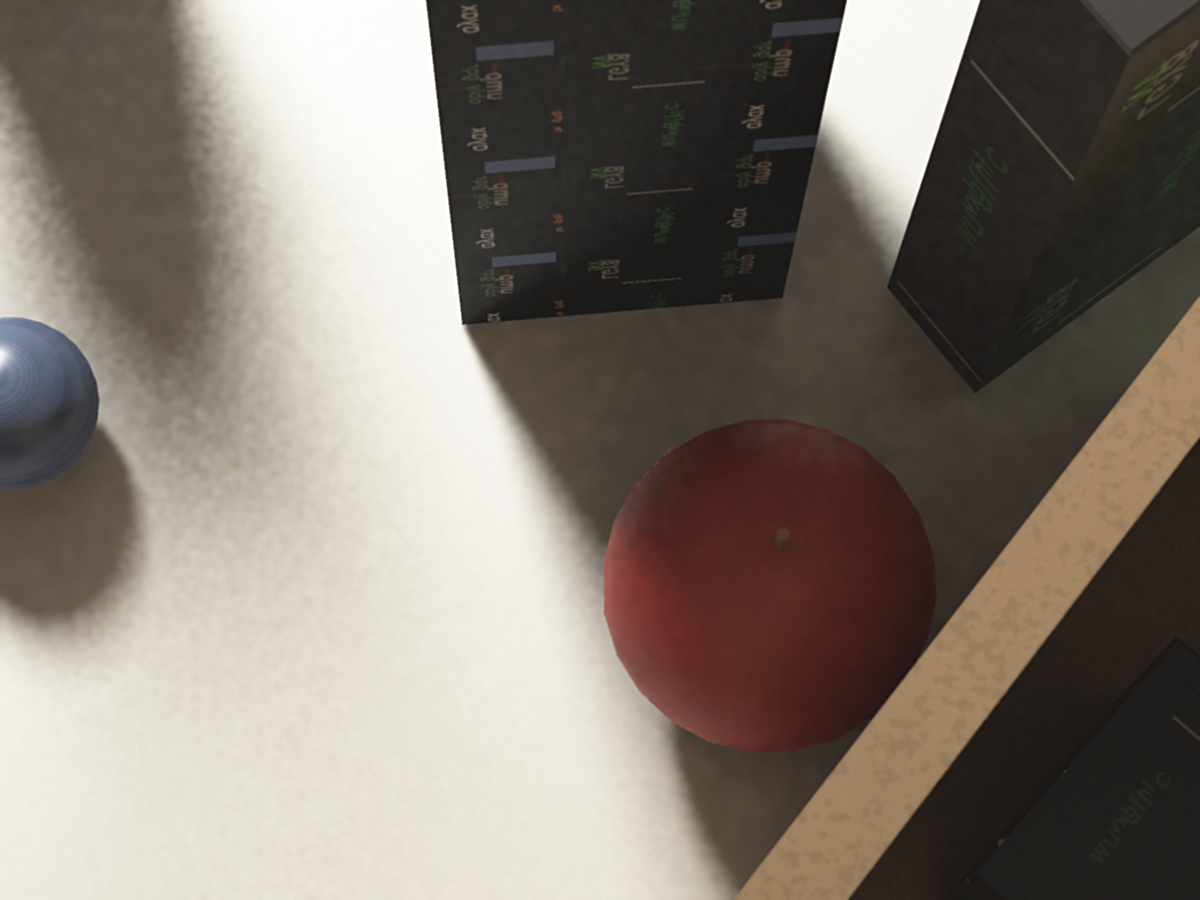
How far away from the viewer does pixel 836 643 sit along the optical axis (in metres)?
0.585

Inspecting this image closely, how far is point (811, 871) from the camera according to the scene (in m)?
0.414

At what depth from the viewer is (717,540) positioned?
0.587 m

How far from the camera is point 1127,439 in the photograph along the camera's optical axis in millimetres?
434

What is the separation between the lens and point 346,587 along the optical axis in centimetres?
65.1

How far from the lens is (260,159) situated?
682mm

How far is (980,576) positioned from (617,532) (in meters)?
0.097

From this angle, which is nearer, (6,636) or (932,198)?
(932,198)

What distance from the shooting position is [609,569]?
609 mm

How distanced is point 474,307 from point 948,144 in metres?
0.132

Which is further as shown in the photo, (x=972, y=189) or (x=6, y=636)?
(x=6, y=636)

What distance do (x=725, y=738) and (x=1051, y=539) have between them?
0.613 feet

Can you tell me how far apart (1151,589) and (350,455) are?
0.627 feet

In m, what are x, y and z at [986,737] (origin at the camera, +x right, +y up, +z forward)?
(0.089, -0.066, 0.640)

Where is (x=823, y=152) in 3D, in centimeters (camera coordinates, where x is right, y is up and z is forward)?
(5.5, 7.3, 68.4)

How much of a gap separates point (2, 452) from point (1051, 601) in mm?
286

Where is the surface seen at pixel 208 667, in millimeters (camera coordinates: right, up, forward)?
(-91, -50, 646)

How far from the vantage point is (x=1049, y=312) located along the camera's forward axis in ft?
2.101

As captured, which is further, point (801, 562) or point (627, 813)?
point (627, 813)

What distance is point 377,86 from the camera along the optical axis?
2.256 feet

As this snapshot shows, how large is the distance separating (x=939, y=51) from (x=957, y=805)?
0.189 metres
